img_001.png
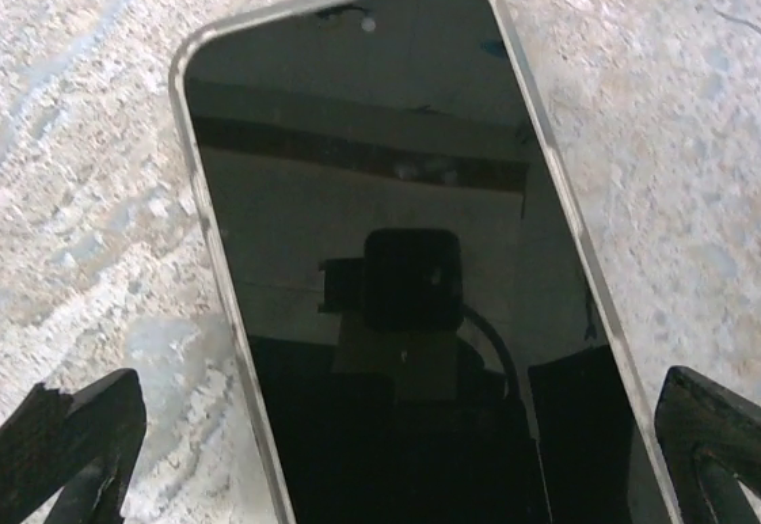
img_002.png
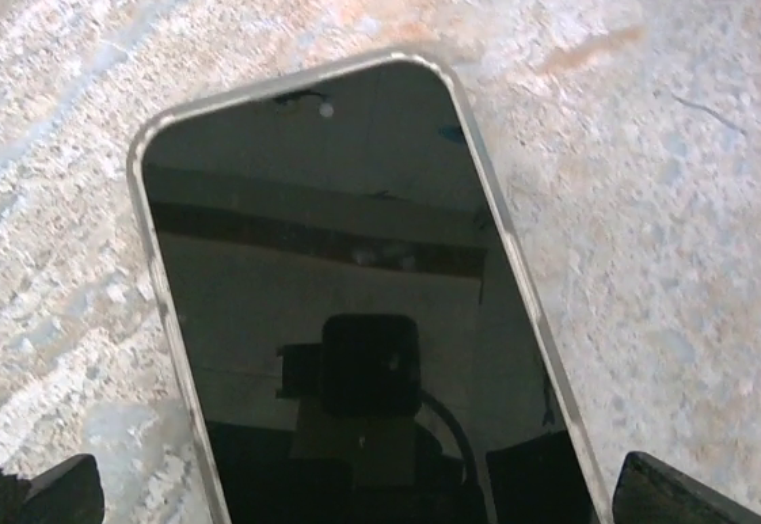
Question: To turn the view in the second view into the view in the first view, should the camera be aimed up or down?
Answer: Down.

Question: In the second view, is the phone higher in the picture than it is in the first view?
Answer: No.

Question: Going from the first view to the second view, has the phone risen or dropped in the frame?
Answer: Dropped.

